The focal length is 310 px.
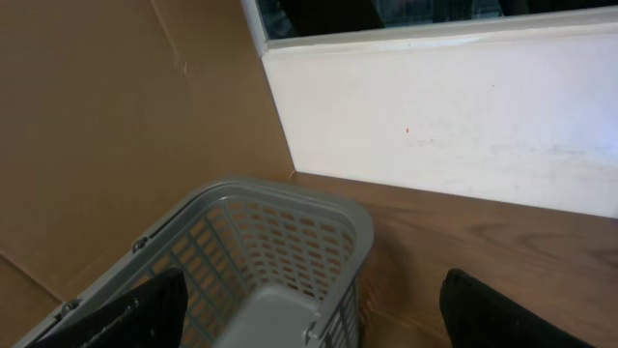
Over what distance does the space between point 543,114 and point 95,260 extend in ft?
2.633

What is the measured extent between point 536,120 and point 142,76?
0.700 metres

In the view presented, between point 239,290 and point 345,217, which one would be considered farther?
point 239,290

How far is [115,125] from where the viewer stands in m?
0.496

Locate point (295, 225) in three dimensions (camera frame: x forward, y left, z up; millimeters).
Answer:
(461, 23, -75)

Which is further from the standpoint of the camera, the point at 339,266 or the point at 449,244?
the point at 449,244

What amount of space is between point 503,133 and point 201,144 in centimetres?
60.3

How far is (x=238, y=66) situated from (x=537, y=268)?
2.356 feet

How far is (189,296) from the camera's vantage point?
1.600 feet

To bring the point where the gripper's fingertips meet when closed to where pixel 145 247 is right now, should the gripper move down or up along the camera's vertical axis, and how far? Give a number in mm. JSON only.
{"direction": "down", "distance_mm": 65}

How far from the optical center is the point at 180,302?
0.100m

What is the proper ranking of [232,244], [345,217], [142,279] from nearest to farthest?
[345,217]
[142,279]
[232,244]

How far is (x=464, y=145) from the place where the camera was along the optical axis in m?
0.660

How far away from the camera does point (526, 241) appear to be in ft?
1.985

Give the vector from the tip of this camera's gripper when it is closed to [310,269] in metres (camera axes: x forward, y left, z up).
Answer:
(0.415, 0.001, -0.120)

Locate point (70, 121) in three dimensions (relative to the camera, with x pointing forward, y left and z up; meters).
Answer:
(0.443, 0.344, 0.076)

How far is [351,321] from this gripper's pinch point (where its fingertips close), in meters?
0.342

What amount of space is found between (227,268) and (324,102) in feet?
1.435

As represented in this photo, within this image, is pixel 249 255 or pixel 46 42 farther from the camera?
pixel 249 255

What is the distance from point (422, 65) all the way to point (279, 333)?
558 mm

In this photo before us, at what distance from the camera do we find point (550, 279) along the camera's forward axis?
1.763 feet

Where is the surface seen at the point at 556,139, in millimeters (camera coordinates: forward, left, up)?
(571, -451, 64)

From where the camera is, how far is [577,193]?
2.002 feet

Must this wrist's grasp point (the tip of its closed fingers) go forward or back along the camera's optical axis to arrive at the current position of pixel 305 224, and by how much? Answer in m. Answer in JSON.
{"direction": "forward", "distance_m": 0.354}

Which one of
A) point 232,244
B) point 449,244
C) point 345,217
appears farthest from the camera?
point 449,244

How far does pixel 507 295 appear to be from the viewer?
0.533 m

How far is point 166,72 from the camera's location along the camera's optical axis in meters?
0.557
